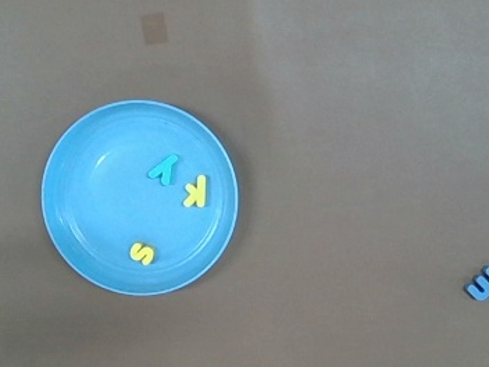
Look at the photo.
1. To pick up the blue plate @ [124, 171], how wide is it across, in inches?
That'd be about 7.8 in.
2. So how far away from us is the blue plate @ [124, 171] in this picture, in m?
About 0.557 m.
